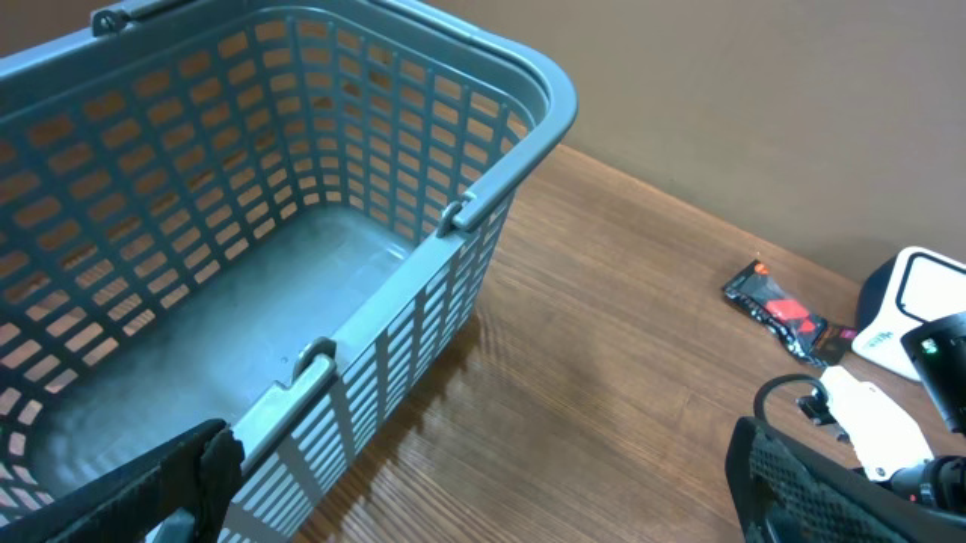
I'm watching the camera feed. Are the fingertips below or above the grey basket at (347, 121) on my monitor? below
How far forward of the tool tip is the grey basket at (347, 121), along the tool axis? around 0.422 m
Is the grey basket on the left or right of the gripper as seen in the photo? left
